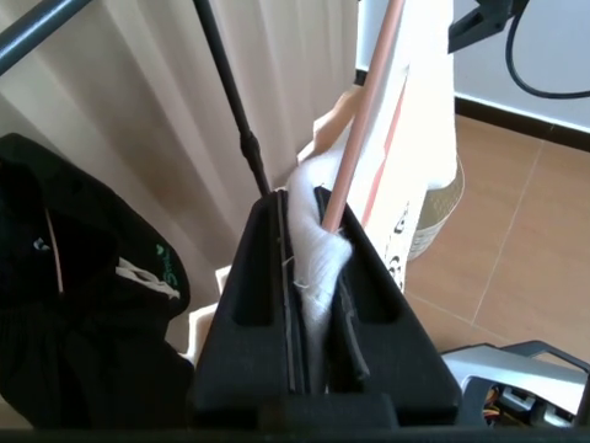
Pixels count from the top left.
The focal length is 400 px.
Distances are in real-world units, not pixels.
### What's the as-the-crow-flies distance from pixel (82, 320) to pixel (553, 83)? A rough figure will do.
I get 61in.

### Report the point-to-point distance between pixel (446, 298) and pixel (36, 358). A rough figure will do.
Somewhere around 50in.

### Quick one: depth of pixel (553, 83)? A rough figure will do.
Its depth is about 54in.

